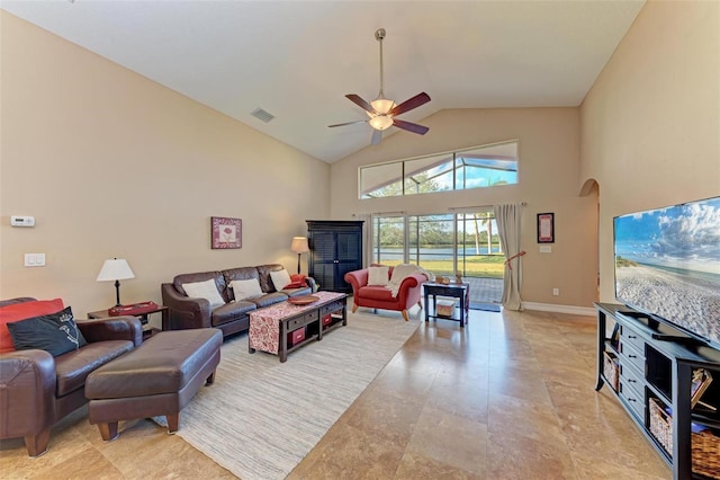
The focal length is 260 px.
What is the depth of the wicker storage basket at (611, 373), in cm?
222.1
